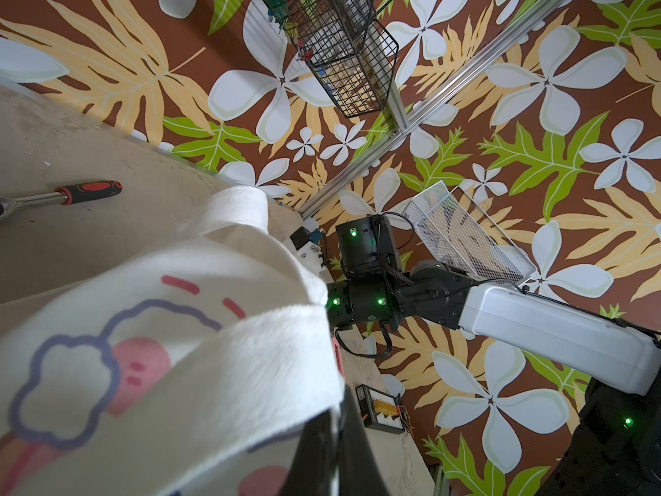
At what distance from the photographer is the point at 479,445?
2.084ft

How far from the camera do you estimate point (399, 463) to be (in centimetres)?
53.4

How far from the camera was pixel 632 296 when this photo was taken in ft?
1.771

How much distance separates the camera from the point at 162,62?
405 mm

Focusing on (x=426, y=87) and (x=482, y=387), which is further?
(x=426, y=87)

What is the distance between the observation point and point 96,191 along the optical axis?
31.3cm

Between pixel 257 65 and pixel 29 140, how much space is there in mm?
320

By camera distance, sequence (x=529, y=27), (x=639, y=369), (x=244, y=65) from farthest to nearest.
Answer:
(x=529, y=27), (x=244, y=65), (x=639, y=369)

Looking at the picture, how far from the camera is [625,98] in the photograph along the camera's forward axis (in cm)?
57.9

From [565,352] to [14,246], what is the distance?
51.0 centimetres

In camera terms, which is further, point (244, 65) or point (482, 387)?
point (482, 387)

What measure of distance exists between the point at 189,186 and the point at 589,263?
2.641 feet

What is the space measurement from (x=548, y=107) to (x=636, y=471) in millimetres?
691

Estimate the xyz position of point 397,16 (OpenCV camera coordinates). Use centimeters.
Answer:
(12.6, -40.7, 51.3)

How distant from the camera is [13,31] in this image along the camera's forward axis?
314 millimetres

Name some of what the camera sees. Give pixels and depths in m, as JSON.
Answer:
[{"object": "ratchet wrench", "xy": [27, 199], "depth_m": 0.257}]

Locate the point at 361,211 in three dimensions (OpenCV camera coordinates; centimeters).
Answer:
(9.6, -10.6, 84.8)

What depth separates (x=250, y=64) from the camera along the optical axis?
464 mm
